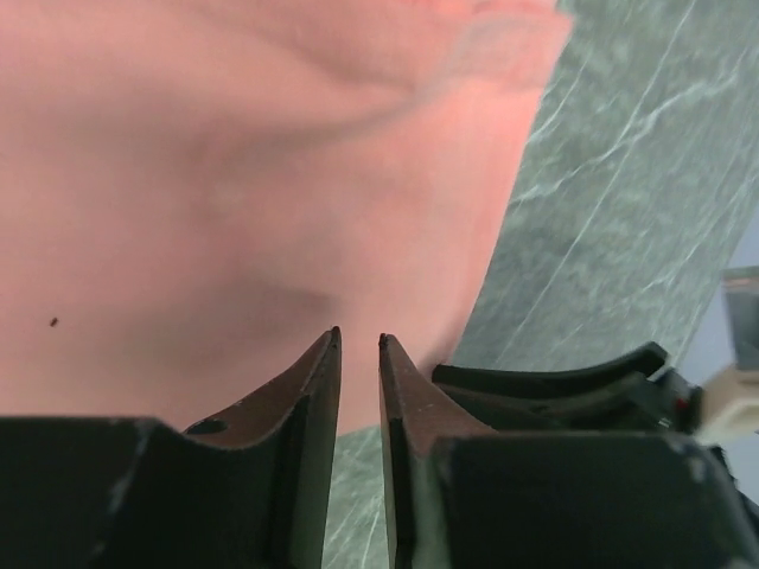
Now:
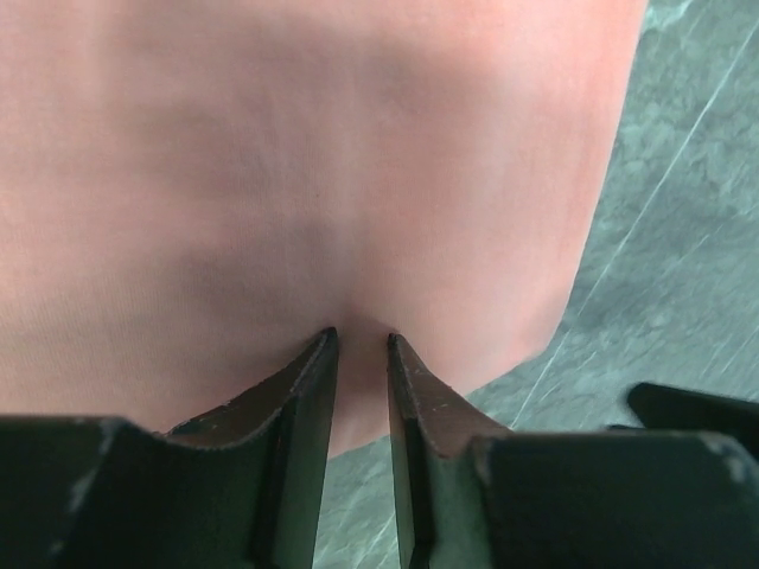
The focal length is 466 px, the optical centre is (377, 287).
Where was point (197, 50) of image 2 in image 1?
[294, 211]
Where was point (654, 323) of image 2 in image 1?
hidden
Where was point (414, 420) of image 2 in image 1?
on the gripper
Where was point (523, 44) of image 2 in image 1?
[461, 207]
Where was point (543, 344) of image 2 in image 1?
hidden
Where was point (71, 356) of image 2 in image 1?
[191, 371]
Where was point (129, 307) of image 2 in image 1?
[228, 344]
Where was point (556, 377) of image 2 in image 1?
hidden
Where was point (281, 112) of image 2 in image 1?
[328, 242]
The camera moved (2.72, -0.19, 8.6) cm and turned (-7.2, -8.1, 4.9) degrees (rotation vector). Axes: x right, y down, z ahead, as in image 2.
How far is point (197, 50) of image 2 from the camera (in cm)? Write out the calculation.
Same point in image 1: (294, 211)
Lens distortion: small
Corrected for the turn = (294, 211) rotated by (7.2, 8.1, -4.9) degrees = (351, 156)
Disparity in x = 351 - 197 = 154 px
Pixels from centre = 351 - 377 = -26 px
Depth = (focal length · move right - pixels from centre · move ahead) / disparity = (466 · 2.72 - (-26) · 8.6) / 154 = (1267.52 - (-223.6)) / 154 = 1491.12 / 154 = 9.7 cm
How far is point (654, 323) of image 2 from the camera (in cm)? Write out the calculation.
Same point in image 1: hidden, so can't triangulate
Depth ≈ 29.0 cm
